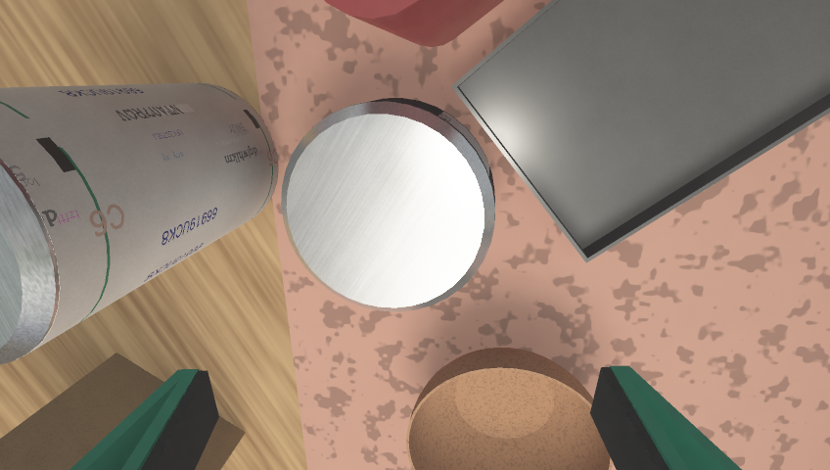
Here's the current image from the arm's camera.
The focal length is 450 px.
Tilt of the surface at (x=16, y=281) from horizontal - 1 degree
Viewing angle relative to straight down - 21 degrees
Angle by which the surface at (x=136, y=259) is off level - 90 degrees
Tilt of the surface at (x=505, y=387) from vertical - 90 degrees
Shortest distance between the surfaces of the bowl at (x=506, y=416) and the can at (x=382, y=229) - 3.0cm
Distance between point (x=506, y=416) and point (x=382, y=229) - 12.7cm
